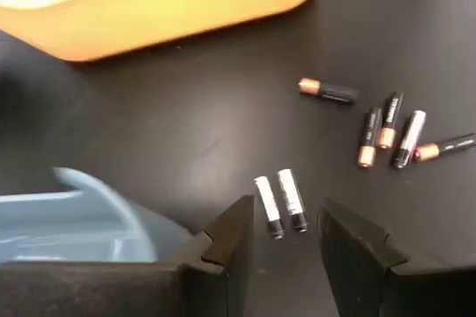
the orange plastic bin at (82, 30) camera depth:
19.3 cm
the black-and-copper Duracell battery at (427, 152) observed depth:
20.0 cm
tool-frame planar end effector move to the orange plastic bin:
Left 13.2 cm, up 7.4 cm
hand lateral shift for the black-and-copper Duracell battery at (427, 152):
Right 10.7 cm
